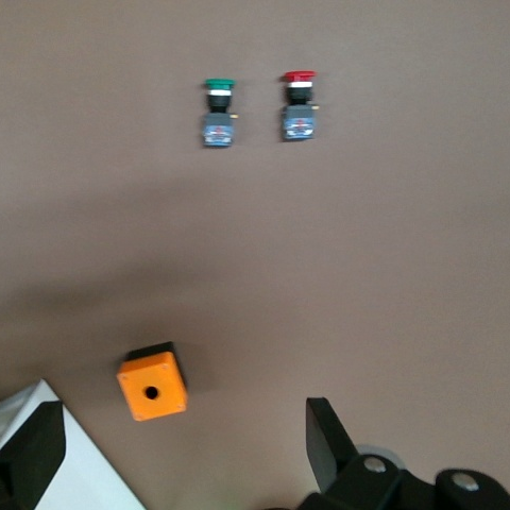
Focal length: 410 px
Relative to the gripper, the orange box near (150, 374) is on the left.
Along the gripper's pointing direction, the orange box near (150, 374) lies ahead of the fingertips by 379 millimetres.
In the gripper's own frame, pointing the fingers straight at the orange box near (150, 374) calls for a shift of 70 millimetres to the left and 145 millimetres down.
